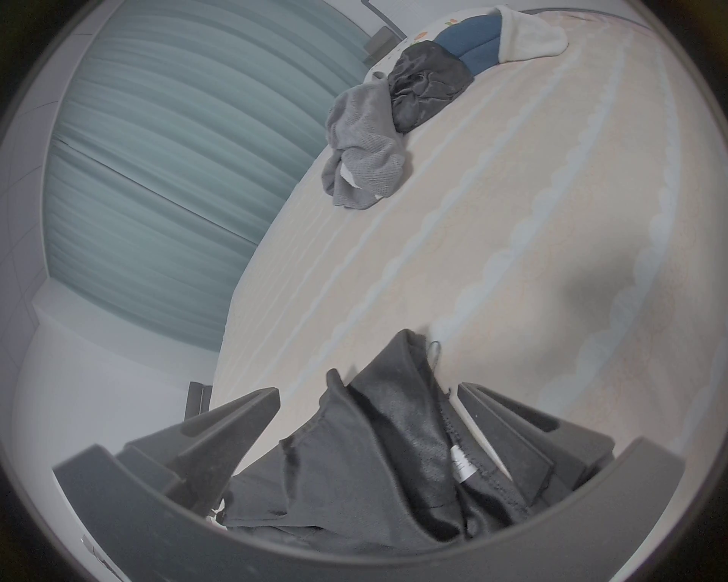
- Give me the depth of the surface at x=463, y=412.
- Roughly 0.096m from the viewpoint.
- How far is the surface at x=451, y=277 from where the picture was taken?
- Estimated at 0.134m.
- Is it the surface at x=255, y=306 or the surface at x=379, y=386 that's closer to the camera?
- It's the surface at x=379, y=386.
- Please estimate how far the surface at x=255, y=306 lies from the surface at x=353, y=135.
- Approximately 0.522m.
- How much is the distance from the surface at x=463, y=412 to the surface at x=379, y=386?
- Straight line: 0.056m.
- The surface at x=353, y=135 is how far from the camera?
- 0.209m, roughly.
